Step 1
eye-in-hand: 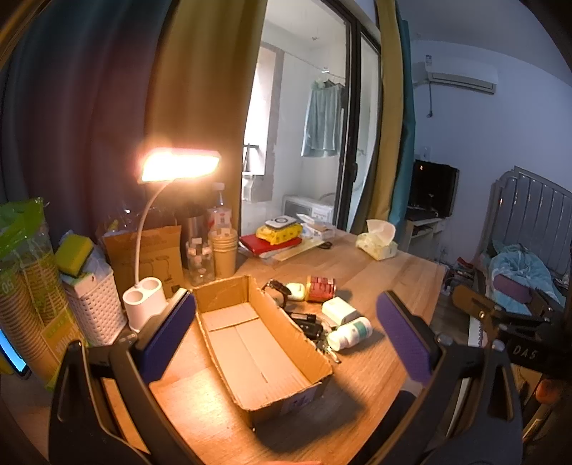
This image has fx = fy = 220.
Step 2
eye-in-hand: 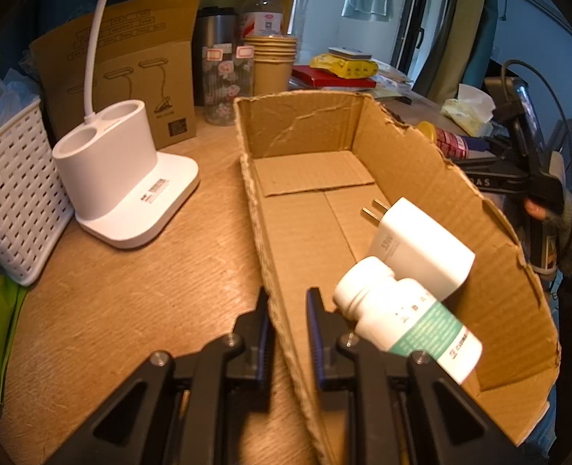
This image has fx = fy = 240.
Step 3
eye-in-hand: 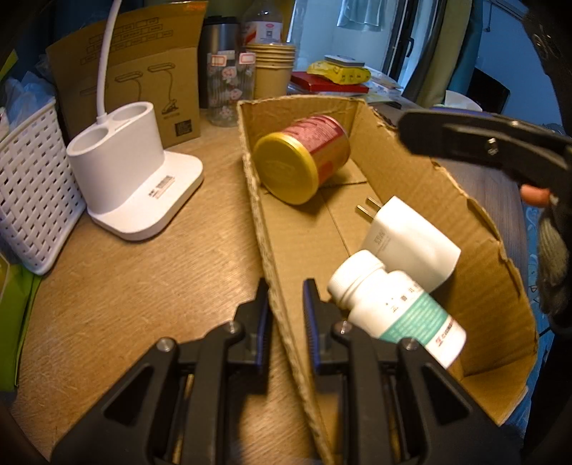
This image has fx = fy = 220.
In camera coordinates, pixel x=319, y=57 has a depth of 185 centimetres.
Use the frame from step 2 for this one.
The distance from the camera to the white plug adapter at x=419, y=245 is 11 centimetres.
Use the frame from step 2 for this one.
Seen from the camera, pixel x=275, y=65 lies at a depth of 25 centimetres.
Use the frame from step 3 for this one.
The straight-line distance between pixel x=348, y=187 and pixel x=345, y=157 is 3 centimetres.
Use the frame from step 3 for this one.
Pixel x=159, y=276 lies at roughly 13 centimetres from the camera.
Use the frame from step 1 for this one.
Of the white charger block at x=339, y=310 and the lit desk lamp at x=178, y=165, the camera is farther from the white charger block.
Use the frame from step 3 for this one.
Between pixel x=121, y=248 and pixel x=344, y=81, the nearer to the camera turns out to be pixel x=121, y=248.
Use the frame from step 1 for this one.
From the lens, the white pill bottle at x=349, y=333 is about 32 centimetres away.
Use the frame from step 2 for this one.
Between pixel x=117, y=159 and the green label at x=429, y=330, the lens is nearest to the green label at x=429, y=330.
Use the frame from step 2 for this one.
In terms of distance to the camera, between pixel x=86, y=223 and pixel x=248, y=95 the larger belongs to pixel x=248, y=95.
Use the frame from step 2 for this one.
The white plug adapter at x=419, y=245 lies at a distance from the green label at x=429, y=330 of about 5 centimetres.
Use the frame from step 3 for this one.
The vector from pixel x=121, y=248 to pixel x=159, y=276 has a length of 5 centimetres.
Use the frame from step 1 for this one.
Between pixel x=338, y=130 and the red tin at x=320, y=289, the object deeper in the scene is pixel x=338, y=130.
